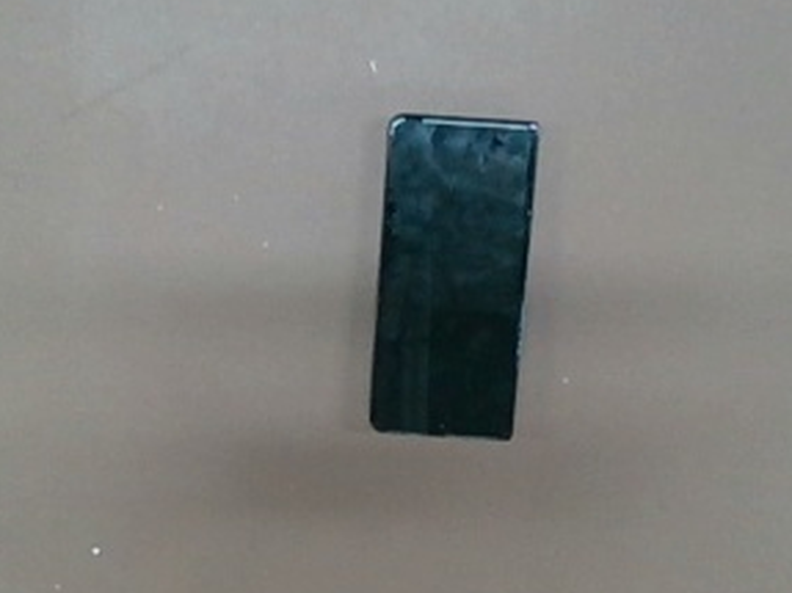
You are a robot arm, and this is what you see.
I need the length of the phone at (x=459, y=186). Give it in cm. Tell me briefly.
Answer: The estimate for the length of the phone at (x=459, y=186) is 15.4 centimeters.
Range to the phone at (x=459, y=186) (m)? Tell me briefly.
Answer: The phone at (x=459, y=186) sits 0.512 meters from the camera.
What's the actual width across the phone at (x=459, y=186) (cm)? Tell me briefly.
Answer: For the phone at (x=459, y=186), the width is 7.1 centimeters.
